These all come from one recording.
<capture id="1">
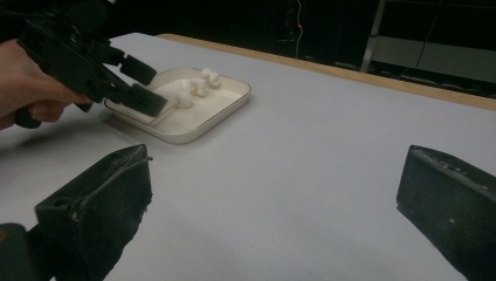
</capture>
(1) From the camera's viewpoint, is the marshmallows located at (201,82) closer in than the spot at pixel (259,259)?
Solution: no
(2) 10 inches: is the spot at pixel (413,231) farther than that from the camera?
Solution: no
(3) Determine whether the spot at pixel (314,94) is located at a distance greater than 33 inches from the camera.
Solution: no
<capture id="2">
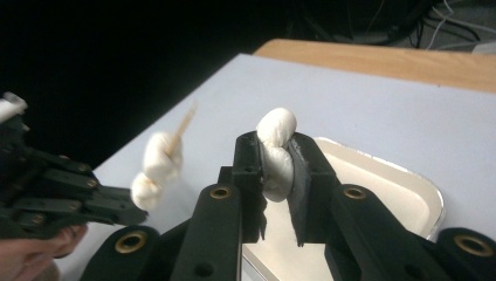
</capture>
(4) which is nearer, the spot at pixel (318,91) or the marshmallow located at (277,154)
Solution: The nearer one is the marshmallow located at (277,154).
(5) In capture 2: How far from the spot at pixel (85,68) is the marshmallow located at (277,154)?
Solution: Somewhere around 38.4 inches.
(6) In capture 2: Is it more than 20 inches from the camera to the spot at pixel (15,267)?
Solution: no
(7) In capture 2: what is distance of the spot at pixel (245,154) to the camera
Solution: That's 3.5 inches.
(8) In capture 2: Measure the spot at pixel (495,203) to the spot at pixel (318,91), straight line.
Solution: Roughly 9.2 inches in a straight line.
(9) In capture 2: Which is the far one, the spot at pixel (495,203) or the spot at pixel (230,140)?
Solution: It's the spot at pixel (230,140).
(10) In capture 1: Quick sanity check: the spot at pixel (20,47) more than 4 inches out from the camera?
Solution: yes
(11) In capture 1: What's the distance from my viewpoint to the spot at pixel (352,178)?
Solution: It's roughly 9.1 inches from the lens.
